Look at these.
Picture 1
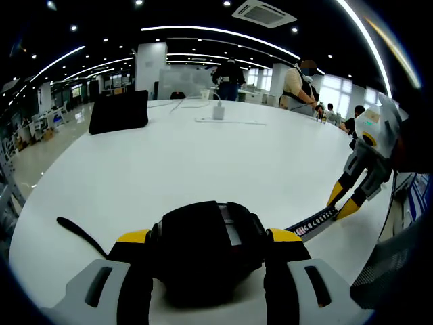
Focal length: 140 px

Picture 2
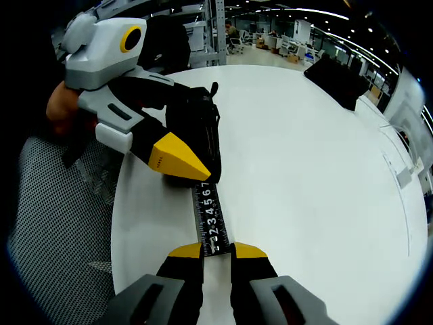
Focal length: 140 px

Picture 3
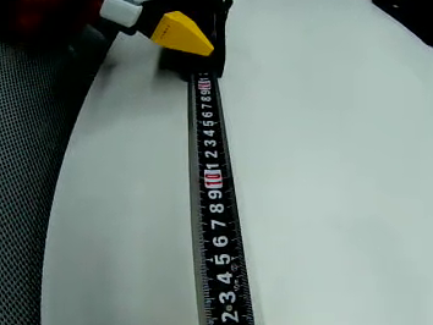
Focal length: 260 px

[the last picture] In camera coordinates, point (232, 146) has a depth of 0.18 metres.
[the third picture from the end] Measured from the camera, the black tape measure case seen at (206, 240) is 0.07 metres away.
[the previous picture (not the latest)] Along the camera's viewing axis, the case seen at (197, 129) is 0.12 metres out.
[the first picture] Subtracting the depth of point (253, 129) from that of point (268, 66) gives 4.51 metres.
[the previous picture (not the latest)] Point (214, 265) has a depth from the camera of 0.11 metres.
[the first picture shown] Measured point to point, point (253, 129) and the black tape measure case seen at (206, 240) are 0.48 metres apart.
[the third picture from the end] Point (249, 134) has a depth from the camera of 0.44 metres.
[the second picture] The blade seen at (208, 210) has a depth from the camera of 0.12 metres.
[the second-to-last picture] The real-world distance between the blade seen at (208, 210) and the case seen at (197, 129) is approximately 0.07 metres.
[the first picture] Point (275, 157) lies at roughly 0.33 metres from the camera.
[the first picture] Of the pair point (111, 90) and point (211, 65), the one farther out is point (211, 65).
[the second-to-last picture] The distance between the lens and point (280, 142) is 0.19 metres.
